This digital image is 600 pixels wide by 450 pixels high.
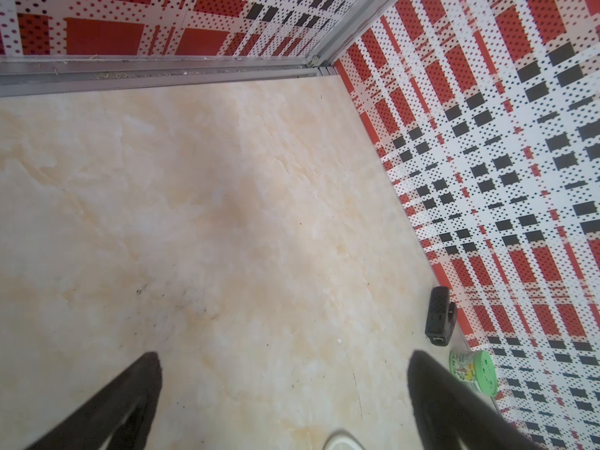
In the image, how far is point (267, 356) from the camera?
246mm

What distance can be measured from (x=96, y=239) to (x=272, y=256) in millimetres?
160

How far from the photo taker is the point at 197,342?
0.21 meters

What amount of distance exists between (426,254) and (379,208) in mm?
224

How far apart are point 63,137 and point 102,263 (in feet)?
0.30

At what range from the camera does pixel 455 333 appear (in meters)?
0.56

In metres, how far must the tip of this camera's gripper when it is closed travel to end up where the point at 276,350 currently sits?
0.17

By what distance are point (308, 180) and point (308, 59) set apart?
0.30m

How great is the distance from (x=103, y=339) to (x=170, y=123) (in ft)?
0.59

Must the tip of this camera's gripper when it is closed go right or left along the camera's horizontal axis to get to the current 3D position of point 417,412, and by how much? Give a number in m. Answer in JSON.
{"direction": "right", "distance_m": 0.047}

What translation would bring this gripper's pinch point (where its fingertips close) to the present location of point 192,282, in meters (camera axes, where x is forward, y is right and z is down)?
(0.121, -0.087, -0.003)

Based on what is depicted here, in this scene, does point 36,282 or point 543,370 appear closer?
point 36,282

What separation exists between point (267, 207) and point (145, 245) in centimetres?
13.5

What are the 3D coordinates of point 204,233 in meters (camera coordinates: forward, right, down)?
(0.233, -0.091, 0.007)

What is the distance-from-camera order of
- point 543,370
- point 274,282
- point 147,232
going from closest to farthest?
point 147,232
point 274,282
point 543,370

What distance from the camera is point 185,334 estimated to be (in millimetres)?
201

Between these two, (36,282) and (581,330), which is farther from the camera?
(581,330)

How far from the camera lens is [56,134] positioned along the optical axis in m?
0.17

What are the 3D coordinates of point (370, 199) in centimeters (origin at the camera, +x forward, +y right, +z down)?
(46.0, 12.4, -4.3)

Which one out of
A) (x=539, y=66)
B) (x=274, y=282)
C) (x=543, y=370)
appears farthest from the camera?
(x=543, y=370)

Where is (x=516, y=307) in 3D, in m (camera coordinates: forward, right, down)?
(0.555, 0.445, 0.160)

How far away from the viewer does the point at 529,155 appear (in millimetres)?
439

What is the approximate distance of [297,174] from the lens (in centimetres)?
34.5

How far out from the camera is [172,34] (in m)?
0.28

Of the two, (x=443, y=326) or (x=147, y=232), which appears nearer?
(x=147, y=232)

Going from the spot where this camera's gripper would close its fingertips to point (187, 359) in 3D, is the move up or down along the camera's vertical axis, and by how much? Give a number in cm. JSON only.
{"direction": "down", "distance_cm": 5.0}

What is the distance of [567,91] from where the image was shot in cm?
38.5
